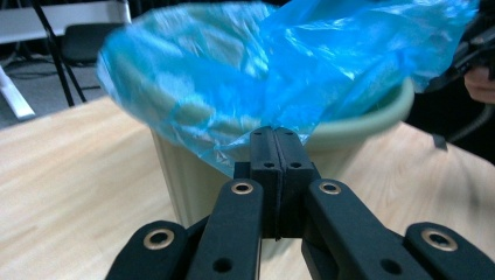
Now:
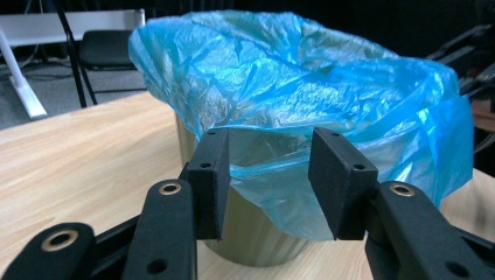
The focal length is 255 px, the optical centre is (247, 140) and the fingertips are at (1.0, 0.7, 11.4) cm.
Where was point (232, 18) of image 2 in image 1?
[199, 13]
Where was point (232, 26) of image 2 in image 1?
[200, 23]
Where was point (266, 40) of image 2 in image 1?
[238, 36]
